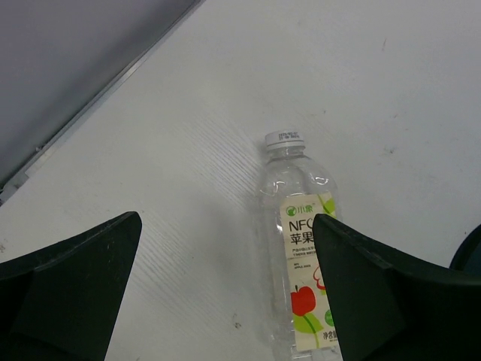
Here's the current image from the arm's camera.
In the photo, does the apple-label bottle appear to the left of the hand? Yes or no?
no
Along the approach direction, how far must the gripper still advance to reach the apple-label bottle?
Around 83 mm to go.
